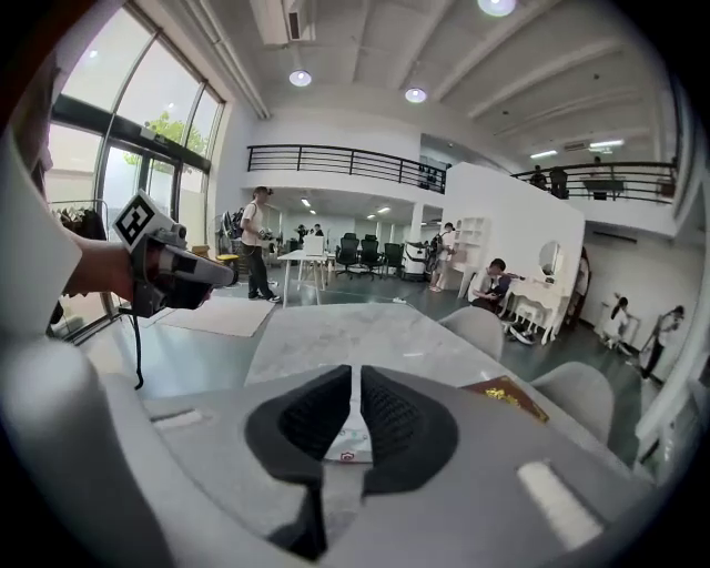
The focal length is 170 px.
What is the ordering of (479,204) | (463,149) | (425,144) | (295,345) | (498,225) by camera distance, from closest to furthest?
(295,345) < (498,225) < (479,204) < (463,149) < (425,144)

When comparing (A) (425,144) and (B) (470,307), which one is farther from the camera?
(A) (425,144)

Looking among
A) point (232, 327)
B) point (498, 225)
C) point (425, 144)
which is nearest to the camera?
point (232, 327)

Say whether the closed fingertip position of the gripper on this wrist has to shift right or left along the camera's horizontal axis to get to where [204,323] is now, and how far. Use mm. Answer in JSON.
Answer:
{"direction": "left", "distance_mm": 1870}

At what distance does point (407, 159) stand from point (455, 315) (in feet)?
18.476

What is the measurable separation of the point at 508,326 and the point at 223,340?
3780mm

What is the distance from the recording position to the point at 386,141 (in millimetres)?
4234

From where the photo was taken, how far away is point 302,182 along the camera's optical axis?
4219 millimetres

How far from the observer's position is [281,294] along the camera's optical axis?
2907 mm

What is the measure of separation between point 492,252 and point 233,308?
5.068m

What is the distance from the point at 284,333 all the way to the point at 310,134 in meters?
5.793

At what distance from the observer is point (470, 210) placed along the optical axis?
366.8 centimetres

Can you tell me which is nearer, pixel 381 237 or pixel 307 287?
pixel 307 287

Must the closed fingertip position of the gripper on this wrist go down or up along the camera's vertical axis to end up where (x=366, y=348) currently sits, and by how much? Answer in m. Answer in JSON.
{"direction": "down", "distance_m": 0.146}

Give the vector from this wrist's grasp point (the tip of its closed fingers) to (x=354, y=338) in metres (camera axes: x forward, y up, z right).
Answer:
(0.418, -0.130, 0.002)

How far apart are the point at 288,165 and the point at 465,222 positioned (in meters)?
5.180

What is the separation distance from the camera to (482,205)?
10.896ft

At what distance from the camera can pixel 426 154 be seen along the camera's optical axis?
5.666 metres

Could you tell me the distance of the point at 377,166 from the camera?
14.593 ft

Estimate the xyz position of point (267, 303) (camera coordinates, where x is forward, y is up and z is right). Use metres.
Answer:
(2.479, -0.335, -1.406)

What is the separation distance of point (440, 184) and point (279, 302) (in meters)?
6.276

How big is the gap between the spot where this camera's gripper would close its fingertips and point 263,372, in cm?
35.4

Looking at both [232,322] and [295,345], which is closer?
[295,345]

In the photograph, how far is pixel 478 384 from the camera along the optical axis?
0.294m

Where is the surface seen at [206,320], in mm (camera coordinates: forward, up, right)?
(1703, -485, -1919)

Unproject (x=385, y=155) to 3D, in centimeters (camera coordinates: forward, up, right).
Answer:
(431.9, 384.1, 89.4)

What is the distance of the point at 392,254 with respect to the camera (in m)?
4.599
